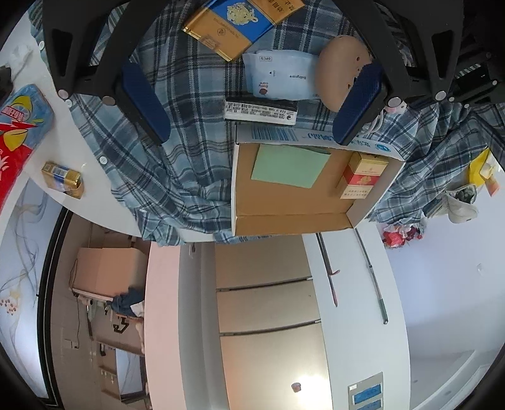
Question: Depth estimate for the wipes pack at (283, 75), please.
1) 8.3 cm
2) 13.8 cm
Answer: 2

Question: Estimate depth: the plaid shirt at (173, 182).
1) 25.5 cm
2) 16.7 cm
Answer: 1

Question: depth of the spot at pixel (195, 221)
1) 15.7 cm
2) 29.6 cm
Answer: 2

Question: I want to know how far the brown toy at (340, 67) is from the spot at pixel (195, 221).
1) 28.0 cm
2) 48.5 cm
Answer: 1

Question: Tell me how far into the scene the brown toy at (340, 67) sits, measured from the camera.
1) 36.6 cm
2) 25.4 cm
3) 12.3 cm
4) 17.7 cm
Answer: 3

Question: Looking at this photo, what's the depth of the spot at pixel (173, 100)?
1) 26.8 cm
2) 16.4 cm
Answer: 2

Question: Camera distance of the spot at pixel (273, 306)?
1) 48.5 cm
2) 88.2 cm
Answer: 2

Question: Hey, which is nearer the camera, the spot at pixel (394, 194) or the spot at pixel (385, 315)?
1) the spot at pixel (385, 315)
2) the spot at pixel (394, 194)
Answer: 2

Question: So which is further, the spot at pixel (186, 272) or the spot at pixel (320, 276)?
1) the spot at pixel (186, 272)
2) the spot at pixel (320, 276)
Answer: 2

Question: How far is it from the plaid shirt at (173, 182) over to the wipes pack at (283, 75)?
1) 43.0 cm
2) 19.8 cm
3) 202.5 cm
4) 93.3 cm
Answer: 2

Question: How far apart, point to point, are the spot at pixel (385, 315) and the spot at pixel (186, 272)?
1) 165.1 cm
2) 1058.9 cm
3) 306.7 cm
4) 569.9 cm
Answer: 1

